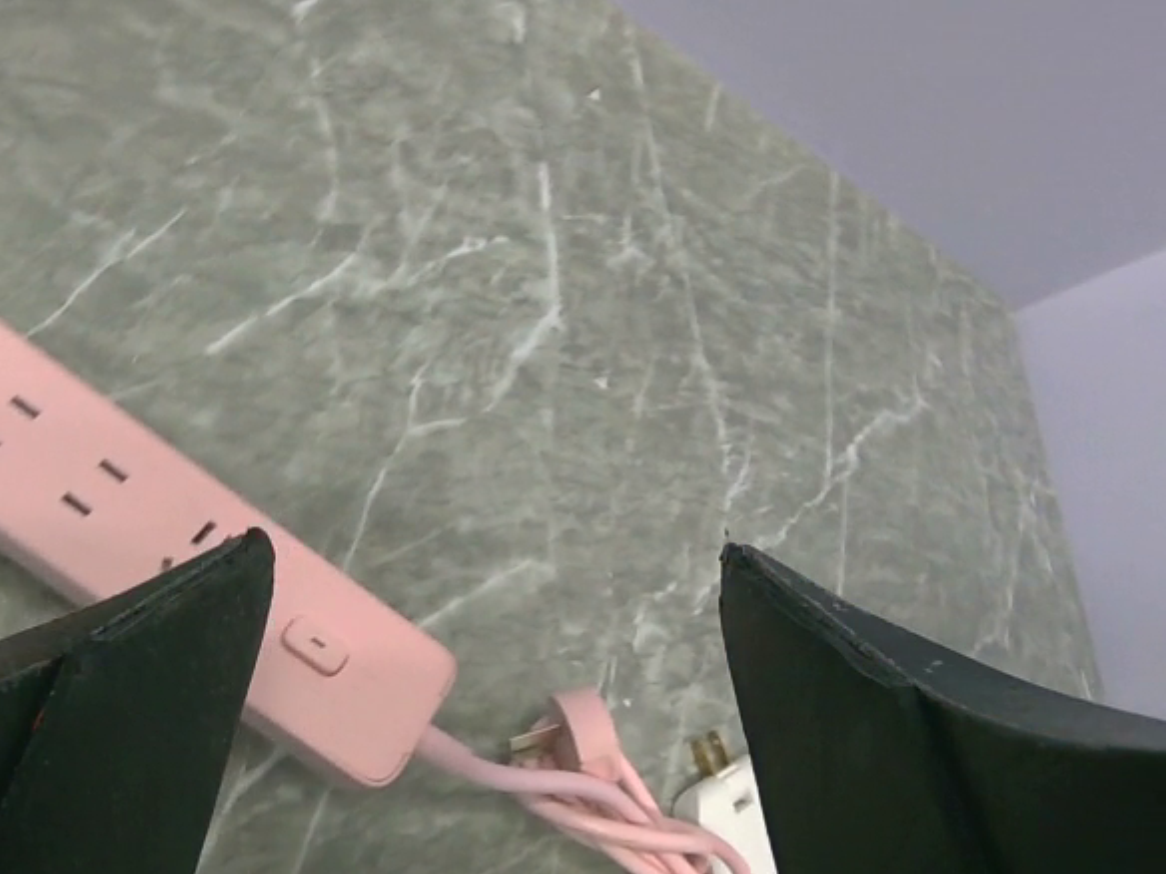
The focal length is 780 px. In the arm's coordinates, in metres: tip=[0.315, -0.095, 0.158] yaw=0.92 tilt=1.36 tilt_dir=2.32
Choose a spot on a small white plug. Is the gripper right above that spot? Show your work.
Small white plug: pixel (719, 803)
Going straight down, the gripper lands at: (313, 628)
Gap right in the picture ≈ 0.216 m
Gap up in the picture ≈ -0.040 m
Picture right, in the arm's axes = (cos(yaw), sin(yaw)) = (cos(0.92), sin(0.92)) = (0.606, 0.796)
Picture up, in the arm's axes = (-sin(yaw), cos(yaw)) = (-0.796, 0.606)
Move = gap right × picture right + gap up × picture up = 0.216 × (0.606, 0.796) + (-0.040) × (-0.796, 0.606) = (0.163, 0.148) m
New position = tip + move = (0.315, -0.095) + (0.163, 0.148) = (0.478, 0.053) m
Distance to move = √(0.163² + 0.148²) = 0.220 m
Lined up (within 0.02 m)? 0.220 ≥ 0.02, so no
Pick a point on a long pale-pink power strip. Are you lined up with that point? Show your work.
Long pale-pink power strip: pixel (0, 437)
Going straight down, the gripper lands at: (313, 628)
Gap right in the picture ≈ -0.082 m
Gap up in the picture ≈ 0.041 m
Picture right, in the arm's axes = (cos(yaw), sin(yaw)) = (cos(0.92), sin(0.92)) = (0.606, 0.796)
Picture up, in the arm's axes = (-sin(yaw), cos(yaw)) = (-0.796, 0.606)
Move = gap right × picture right + gap up × picture up = -0.082 × (0.606, 0.796) + 0.041 × (-0.796, 0.606) = (-0.082, -0.040) m
New position = tip + move = (0.315, -0.095) + (-0.082, -0.040) = (0.233, -0.135) m
Distance to move = √((-0.082)² + (-0.040)²) = 0.091 m
Lined up (within 0.02 m)? 0.091 ≥ 0.02, so no
